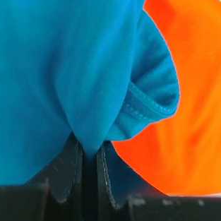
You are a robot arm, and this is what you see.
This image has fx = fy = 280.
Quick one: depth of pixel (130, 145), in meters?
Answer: around 0.255 m
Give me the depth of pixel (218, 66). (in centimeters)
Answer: around 28.3 cm
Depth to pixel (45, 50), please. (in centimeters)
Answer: around 14.3 cm
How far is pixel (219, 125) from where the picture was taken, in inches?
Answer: around 12.0 in
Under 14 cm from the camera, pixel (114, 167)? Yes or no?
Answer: yes
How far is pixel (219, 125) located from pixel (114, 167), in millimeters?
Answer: around 243 mm
